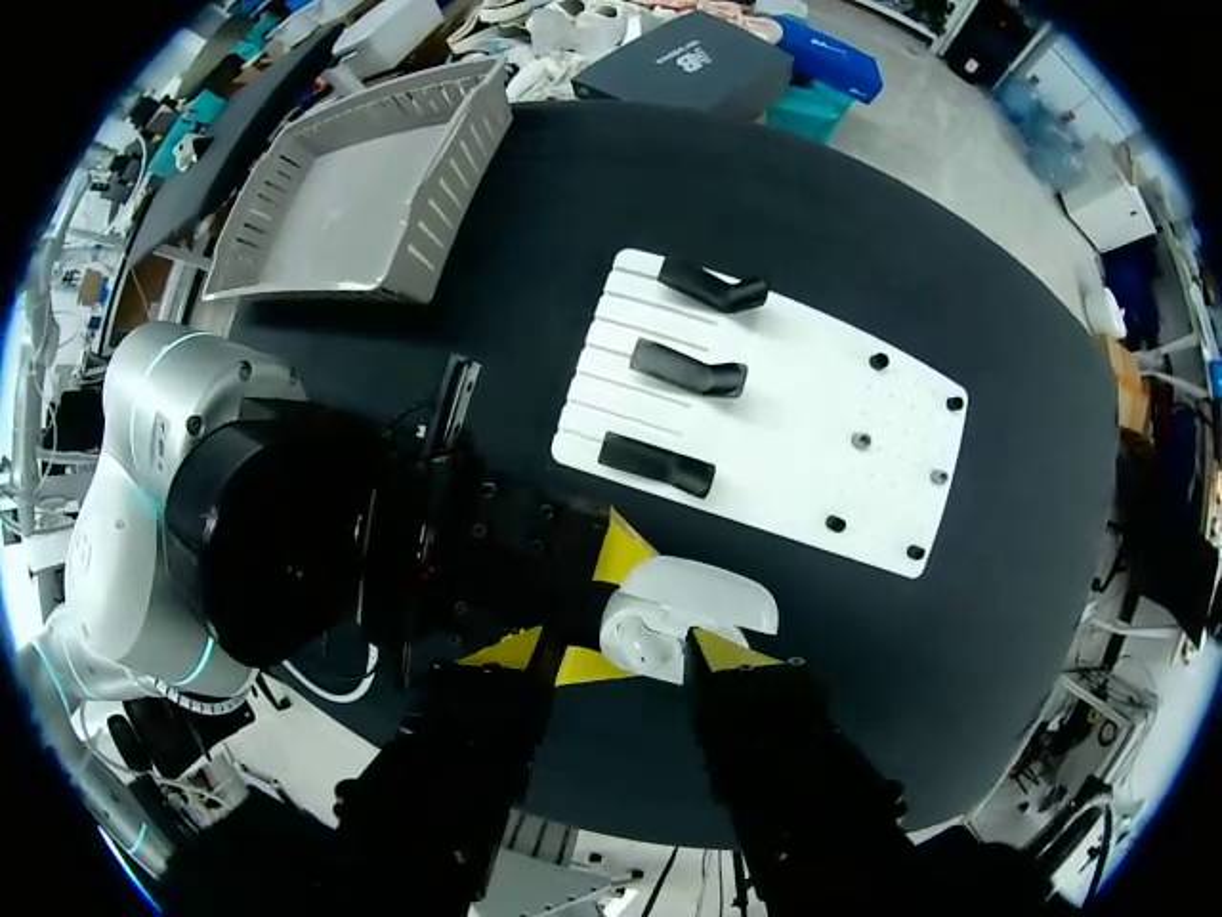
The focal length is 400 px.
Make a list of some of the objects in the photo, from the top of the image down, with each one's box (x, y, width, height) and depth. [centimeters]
1. white plastic board: [552, 250, 416, 329], 24.8 cm
2. black plastic handle: [659, 256, 110, 59], 22.8 cm
3. black plastic handle: [630, 338, 117, 59], 23.3 cm
4. black plastic handle: [598, 432, 118, 67], 23.1 cm

